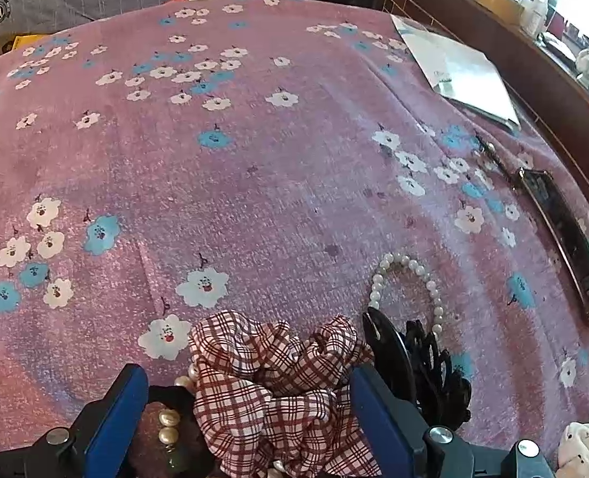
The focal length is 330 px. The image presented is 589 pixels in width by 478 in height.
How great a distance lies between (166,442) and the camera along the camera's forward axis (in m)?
0.119

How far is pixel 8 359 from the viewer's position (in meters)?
0.122

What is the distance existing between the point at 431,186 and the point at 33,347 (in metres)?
0.285

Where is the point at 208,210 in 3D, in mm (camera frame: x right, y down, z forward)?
(-51, -18, 192)

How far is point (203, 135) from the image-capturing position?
22.7 centimetres

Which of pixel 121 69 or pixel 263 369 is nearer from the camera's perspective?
pixel 263 369

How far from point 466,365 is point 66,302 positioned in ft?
0.762

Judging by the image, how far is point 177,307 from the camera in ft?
0.517

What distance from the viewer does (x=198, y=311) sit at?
0.519ft

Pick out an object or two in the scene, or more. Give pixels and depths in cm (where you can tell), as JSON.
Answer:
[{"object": "red plaid scrunchie", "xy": [280, 400], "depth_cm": 10.5}, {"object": "pearl bracelet", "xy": [408, 272]}, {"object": "black hair clip", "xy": [424, 368], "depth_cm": 12.8}]

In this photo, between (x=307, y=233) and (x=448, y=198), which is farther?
(x=448, y=198)

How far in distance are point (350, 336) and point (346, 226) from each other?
8.5cm

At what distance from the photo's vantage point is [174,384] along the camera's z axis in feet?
0.447

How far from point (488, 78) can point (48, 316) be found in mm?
550

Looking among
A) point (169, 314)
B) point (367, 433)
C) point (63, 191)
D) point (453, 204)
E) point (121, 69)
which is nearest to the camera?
point (367, 433)

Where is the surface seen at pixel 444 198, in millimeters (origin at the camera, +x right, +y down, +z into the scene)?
(114, -33, 231)

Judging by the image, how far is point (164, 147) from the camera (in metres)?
0.217

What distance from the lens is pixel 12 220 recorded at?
0.167 m
